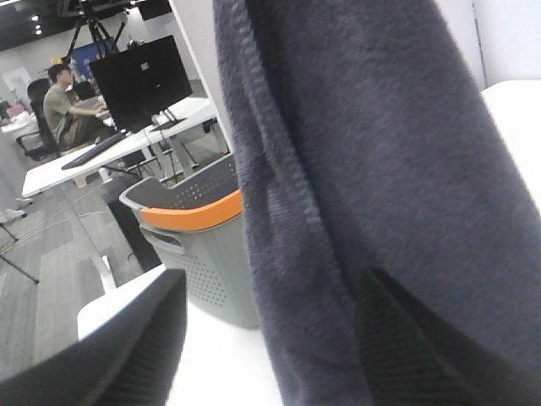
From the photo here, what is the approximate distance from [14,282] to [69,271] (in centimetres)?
47.7

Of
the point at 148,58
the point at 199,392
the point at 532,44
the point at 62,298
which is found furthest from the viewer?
the point at 62,298

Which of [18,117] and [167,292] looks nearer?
[167,292]

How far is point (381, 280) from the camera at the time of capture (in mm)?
107

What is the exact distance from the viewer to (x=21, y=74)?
446.1 cm

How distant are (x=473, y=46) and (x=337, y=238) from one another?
4.048 feet

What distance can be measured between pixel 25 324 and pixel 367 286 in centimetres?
313.0

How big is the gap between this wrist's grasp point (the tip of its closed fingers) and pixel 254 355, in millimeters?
442

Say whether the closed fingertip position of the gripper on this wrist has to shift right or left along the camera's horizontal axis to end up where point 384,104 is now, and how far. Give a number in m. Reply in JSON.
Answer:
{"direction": "right", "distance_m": 0.031}

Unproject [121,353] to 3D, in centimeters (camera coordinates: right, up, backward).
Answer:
(-2.6, -2.9, -7.5)

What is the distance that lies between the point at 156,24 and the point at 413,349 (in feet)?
13.477

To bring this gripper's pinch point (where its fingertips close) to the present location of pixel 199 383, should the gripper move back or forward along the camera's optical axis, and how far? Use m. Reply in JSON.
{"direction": "forward", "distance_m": 0.405}

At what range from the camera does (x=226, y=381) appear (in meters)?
0.507

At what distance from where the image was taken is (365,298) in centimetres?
11.0

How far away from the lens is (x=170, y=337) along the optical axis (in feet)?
0.336

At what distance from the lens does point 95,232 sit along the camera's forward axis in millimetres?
3510

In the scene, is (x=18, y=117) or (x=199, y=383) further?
(x=18, y=117)

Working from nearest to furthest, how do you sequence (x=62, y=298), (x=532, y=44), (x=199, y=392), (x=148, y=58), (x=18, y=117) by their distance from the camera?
1. (x=199, y=392)
2. (x=532, y=44)
3. (x=148, y=58)
4. (x=62, y=298)
5. (x=18, y=117)

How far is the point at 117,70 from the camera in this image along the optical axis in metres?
2.037

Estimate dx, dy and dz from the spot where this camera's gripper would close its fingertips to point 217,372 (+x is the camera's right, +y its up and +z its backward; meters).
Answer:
(-0.066, -0.196, -0.406)

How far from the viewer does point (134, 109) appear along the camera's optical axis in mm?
2156

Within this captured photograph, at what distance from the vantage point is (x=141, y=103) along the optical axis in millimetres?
2177

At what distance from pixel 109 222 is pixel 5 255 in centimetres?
97.8

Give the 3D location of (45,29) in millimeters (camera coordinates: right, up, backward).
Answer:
(-2257, 1595, -4279)

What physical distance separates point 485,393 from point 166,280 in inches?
2.92

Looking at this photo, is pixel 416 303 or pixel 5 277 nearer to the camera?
pixel 416 303

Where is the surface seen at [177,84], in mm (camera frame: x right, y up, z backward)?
(-508, 566, -2303)
